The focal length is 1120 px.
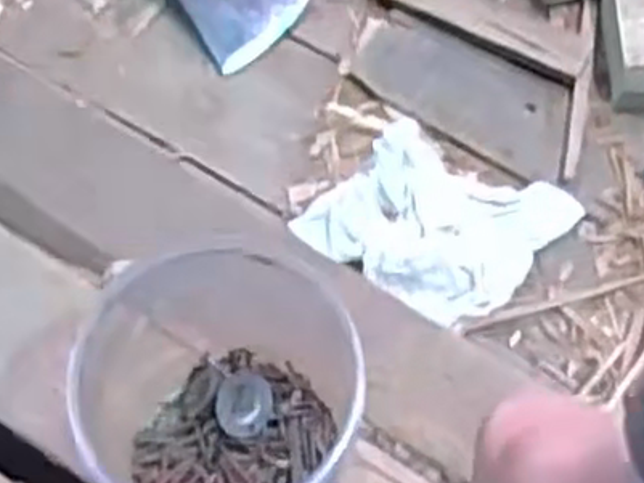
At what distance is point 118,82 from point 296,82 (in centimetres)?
11.6

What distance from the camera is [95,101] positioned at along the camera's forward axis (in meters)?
0.716

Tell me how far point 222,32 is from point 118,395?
0.299 metres

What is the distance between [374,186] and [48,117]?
0.211 meters

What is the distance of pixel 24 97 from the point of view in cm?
57.3

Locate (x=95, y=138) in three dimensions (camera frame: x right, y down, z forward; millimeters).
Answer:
(-116, -53, 572)

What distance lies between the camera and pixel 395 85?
2.366 ft

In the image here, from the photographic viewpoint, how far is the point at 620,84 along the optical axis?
0.708 m

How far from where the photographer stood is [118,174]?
1.856 ft

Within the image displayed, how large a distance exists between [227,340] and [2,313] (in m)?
0.105

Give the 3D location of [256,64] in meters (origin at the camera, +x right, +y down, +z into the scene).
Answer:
(-0.043, -0.116, 0.734)

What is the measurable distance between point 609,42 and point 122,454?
0.424 m

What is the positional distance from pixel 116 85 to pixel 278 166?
0.122 meters

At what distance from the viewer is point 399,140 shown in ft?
2.295

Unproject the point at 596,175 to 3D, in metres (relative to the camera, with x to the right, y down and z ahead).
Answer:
(0.172, -0.042, 0.702)

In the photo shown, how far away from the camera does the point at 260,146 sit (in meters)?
0.707

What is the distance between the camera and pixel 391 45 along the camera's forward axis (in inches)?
28.77

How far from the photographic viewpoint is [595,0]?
747 mm
